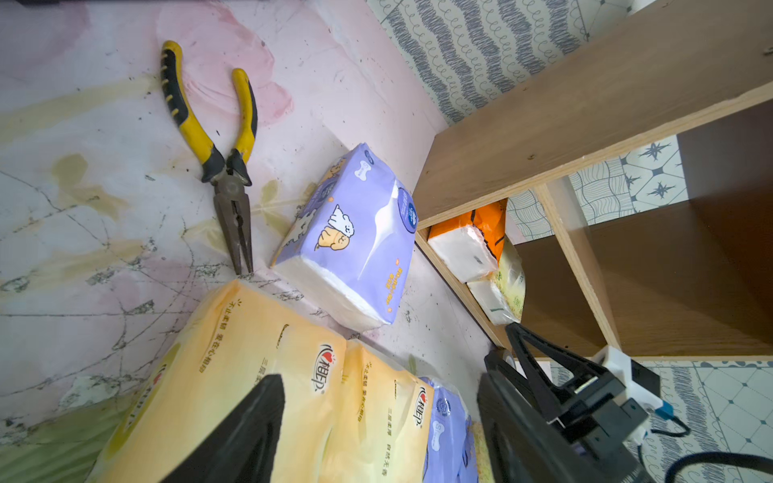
The lavender tissue box @ (344, 250) is located 12 cm from the end effector's fingertips.
